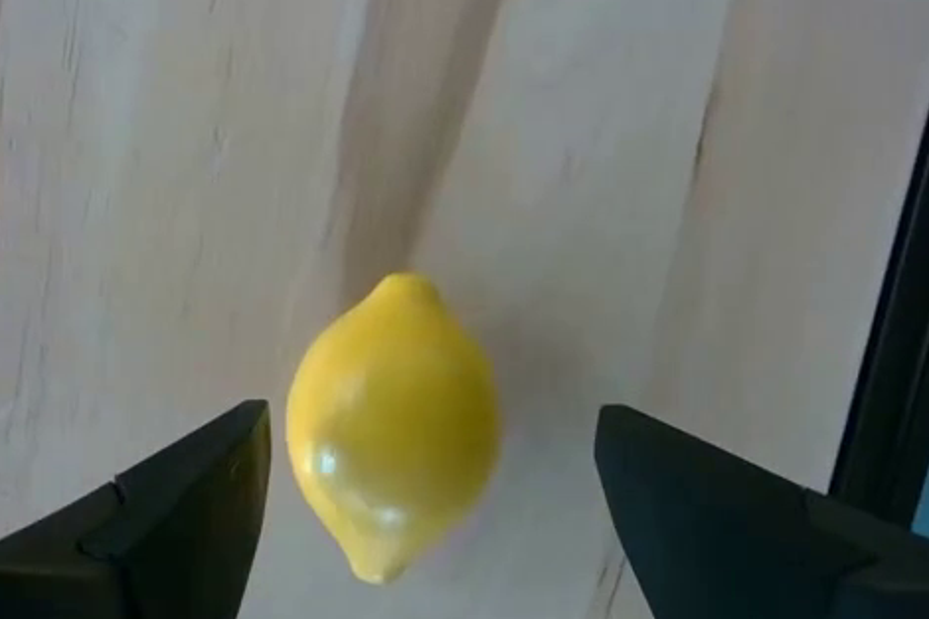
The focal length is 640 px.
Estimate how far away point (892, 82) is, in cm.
14.8
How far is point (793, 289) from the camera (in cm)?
15.2
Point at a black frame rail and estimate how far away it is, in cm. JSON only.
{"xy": [922, 305], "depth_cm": 15.3}
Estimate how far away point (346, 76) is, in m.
0.147
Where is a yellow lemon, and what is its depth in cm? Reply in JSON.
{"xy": [394, 426], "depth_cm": 11.7}
